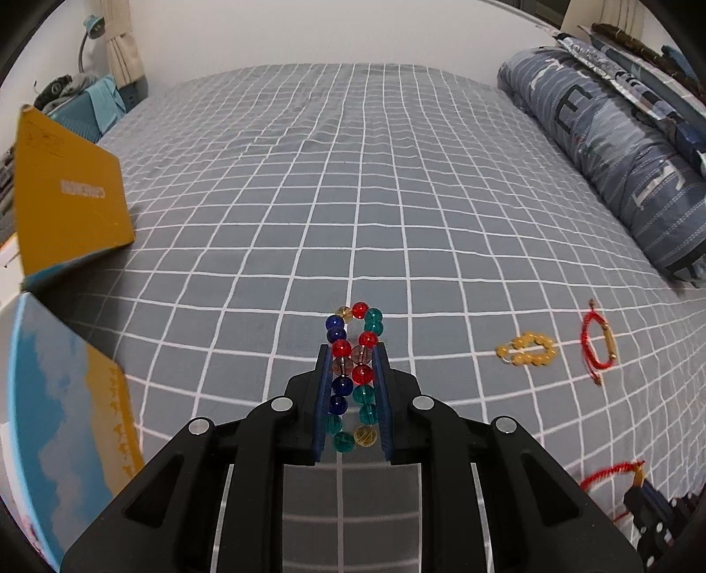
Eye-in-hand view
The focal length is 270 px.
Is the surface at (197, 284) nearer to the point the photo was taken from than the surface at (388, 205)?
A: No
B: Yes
B

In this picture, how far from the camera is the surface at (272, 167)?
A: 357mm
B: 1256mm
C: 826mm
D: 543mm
A

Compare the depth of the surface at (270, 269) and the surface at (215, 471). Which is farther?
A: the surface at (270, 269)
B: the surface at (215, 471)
A

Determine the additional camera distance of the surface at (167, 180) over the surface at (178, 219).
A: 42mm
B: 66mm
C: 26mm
B

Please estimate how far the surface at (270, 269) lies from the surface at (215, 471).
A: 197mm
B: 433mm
A

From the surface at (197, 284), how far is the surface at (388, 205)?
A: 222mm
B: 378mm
A

